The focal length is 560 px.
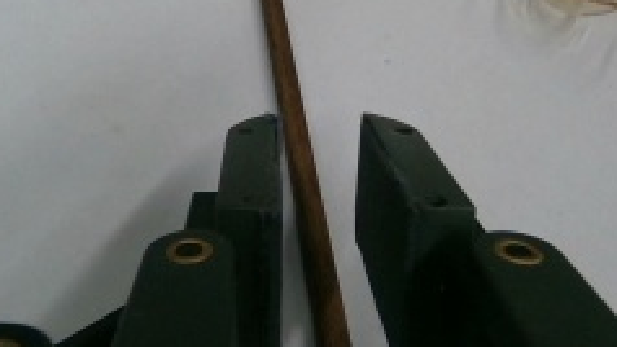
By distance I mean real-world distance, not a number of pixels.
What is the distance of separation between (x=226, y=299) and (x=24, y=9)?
114 millimetres

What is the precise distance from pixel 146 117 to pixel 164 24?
0.028 meters

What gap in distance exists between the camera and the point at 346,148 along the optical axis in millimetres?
139

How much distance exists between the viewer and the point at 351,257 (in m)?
0.127

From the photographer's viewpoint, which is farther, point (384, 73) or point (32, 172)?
point (384, 73)

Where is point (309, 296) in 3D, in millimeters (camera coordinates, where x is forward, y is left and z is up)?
(122, 0, -26)

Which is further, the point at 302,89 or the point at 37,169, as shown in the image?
the point at 302,89

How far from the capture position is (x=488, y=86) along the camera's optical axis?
0.514 ft

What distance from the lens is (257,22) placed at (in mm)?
150

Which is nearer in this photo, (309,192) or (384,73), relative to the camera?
(309,192)

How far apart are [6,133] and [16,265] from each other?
0.102ft

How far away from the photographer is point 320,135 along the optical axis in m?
0.139

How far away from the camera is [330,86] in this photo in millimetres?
146

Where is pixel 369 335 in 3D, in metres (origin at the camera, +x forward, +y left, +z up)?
(0.121, -0.012, -0.034)

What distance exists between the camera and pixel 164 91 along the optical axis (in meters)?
0.135

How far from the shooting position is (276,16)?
0.494 feet

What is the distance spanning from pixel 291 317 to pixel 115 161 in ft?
0.170

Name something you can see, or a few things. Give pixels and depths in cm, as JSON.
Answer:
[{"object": "chopstick", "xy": [291, 125], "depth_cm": 13.8}]
